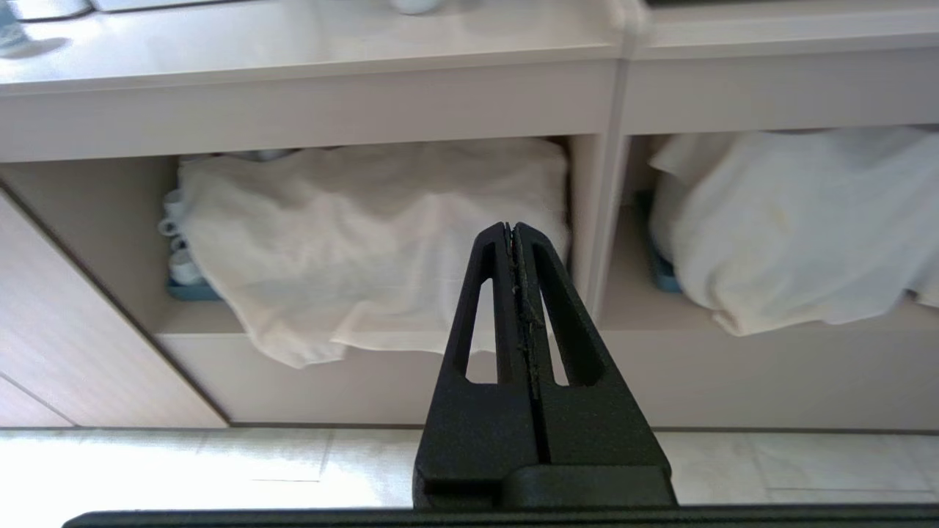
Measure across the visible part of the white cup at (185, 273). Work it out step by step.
Actual span ≈ 7.2 cm
Opposite edges: (173, 253), (192, 285)
Span in pixels = √((192 − 173)² + (285 − 253)²) = 37 px
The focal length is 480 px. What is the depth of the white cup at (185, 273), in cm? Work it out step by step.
Distance = focal length × actual span / span in pixels = 480 × 7.2 / 37 = 93.4 cm
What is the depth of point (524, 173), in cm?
82.3
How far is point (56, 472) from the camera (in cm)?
116.9
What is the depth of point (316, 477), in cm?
110.3
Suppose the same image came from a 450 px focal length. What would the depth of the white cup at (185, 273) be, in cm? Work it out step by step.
Distance = focal length × actual span / span in pixels = 450 × 7.2 / 37 = 87.6 cm
